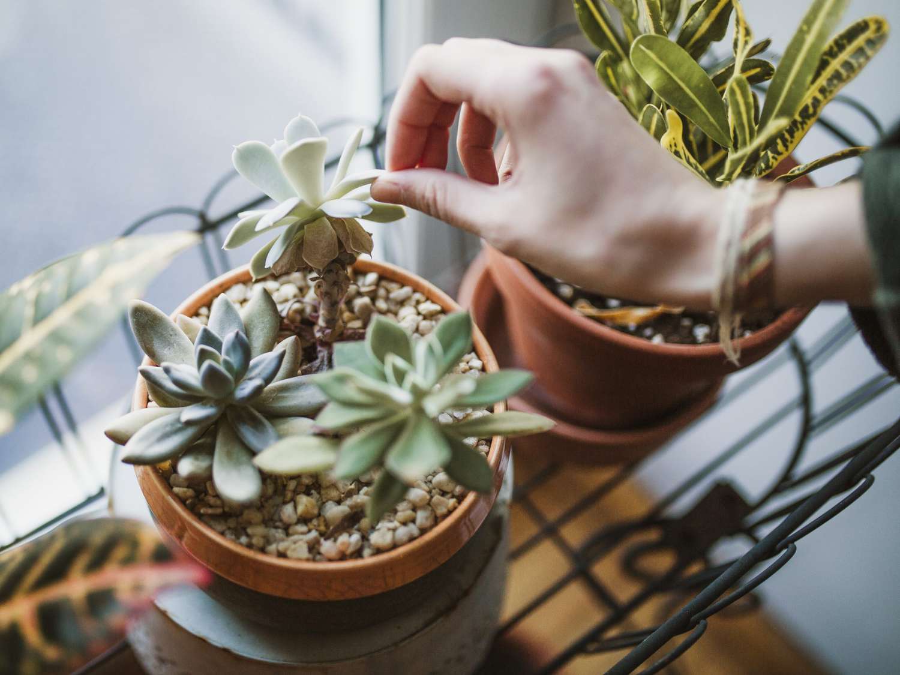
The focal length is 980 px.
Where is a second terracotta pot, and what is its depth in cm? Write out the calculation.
Location: (610, 357)
Opposite edges: (507, 330), (761, 357)
Size in pixels = √((761 - 507)² + (357 - 330)²) = 255 px
Physical size ≈ 10.5 cm
Distance = focal length · physical size / size in pixels = 980 · 10.5 / 255 = 40.4 cm
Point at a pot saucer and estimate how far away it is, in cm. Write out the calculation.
Location: (537, 399)
Opposite edges: (458, 299), (642, 457)
Size in pixels = √((642 - 458)² + (457 - 299)²) = 243 px
Physical size ≈ 11.4 cm
Distance = focal length · physical size / size in pixels = 980 · 11.4 / 243 = 46.0 cm
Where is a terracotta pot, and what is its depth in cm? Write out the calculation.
Location: (325, 573)
Opposite edges: (182, 546), (506, 465)
Size in pixels = √((506 - 182)² + (546 - 465)²) = 334 px
Physical size ≈ 10.5 cm
Distance = focal length · physical size / size in pixels = 980 · 10.5 / 334 = 30.8 cm
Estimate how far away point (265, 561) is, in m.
0.30
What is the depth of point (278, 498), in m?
0.33
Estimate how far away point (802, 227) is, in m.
0.28
